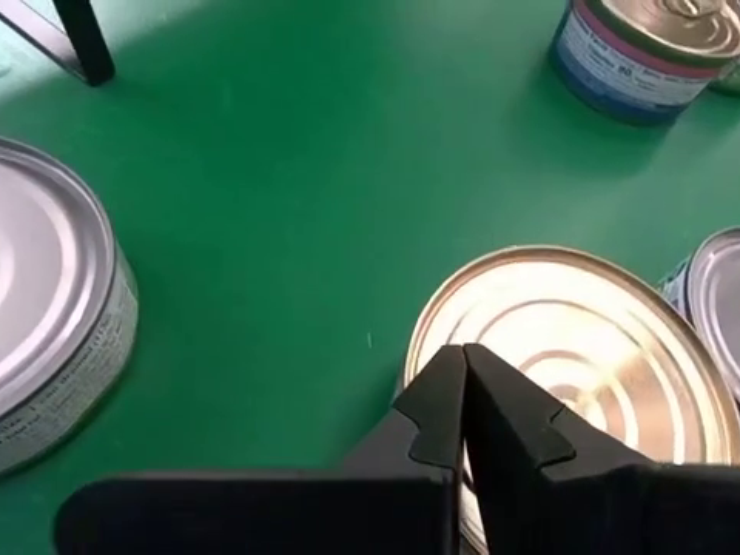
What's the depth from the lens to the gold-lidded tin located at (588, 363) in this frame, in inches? 5.0 inches.
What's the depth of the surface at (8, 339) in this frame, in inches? 4.5 inches.
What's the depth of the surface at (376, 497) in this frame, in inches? 1.3 inches.
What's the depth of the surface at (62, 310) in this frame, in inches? 4.7 inches.
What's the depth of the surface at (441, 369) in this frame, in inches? 3.5 inches.
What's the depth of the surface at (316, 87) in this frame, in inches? 8.3 inches.
